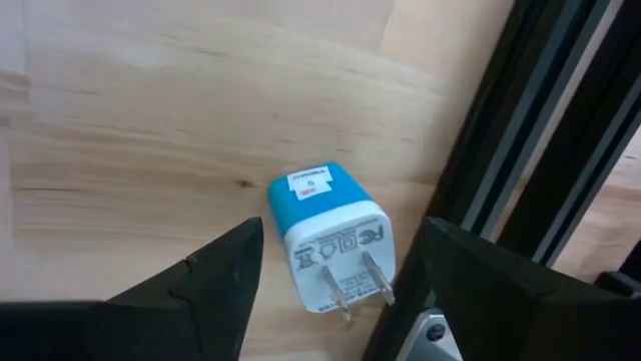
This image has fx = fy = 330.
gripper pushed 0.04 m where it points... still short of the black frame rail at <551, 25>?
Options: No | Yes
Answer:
No
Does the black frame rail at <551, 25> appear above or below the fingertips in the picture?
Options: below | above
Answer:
above
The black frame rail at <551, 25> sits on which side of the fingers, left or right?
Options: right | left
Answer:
right
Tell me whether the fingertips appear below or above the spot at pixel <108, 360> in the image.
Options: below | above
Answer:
above
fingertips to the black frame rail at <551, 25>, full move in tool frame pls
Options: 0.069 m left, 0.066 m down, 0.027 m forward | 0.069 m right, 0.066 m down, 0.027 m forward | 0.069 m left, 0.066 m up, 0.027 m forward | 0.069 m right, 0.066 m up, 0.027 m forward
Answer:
0.069 m right, 0.066 m up, 0.027 m forward
